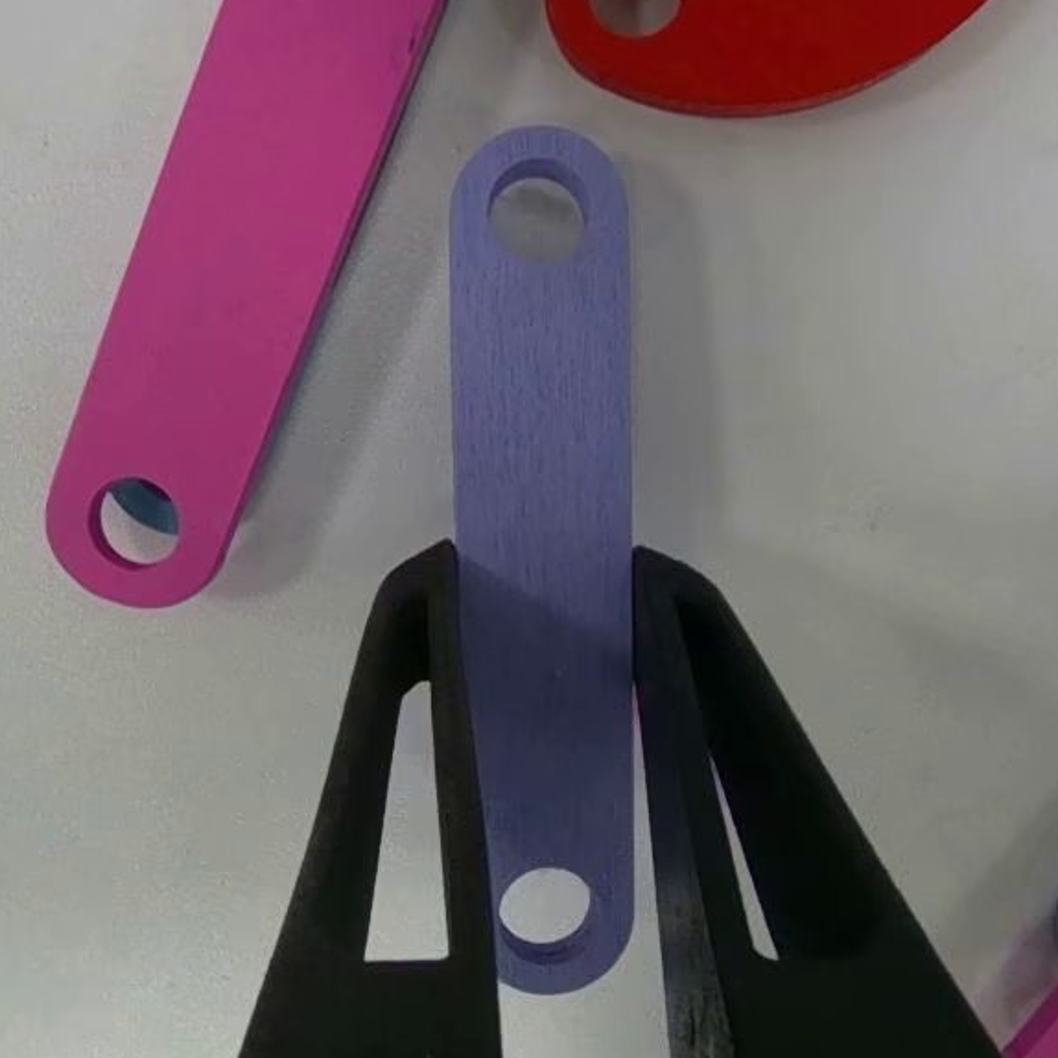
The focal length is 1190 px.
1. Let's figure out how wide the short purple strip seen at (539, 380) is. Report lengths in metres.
0.017
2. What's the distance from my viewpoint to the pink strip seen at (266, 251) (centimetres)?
12.2
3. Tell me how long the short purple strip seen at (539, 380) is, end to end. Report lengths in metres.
0.089
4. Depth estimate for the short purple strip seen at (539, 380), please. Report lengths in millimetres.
116
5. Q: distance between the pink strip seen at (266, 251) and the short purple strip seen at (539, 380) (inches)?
1.3
